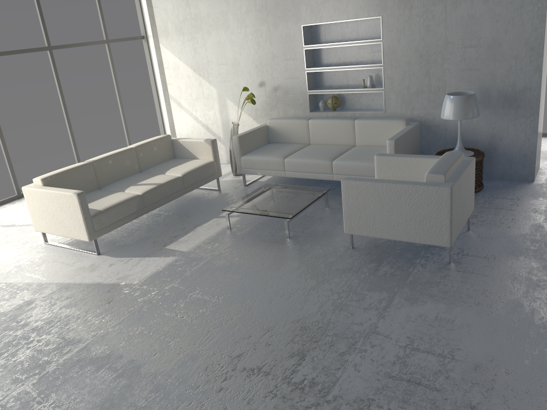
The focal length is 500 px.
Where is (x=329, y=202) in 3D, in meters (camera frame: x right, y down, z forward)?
(0.56, -0.02, 4.95)

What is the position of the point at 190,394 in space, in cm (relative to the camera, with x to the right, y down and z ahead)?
(-42, 97, 255)

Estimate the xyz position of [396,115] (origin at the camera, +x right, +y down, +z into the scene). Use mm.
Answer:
(1327, -964, 5356)

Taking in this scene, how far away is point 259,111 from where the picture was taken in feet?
20.6

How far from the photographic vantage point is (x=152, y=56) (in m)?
7.89

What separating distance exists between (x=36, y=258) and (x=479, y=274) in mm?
3673

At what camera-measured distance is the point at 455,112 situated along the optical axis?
453 cm

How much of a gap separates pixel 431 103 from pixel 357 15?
3.97ft

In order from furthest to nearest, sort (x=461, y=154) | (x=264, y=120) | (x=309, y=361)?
(x=264, y=120), (x=461, y=154), (x=309, y=361)

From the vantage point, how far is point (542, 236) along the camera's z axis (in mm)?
3742

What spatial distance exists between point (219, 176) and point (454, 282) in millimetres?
3117

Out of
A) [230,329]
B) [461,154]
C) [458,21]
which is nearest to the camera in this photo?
[230,329]

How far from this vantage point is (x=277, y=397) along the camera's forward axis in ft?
8.04

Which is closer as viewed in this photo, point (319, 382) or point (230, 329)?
point (319, 382)

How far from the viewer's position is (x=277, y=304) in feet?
10.7

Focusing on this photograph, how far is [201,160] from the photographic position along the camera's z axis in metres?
5.59

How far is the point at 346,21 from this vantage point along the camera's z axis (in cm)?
550

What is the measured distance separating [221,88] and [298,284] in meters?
3.73

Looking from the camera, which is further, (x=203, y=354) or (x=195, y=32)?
(x=195, y=32)

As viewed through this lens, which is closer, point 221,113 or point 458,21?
point 458,21

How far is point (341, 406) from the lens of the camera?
2.35 meters

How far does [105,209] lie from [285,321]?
2130mm

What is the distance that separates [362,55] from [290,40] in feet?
2.78
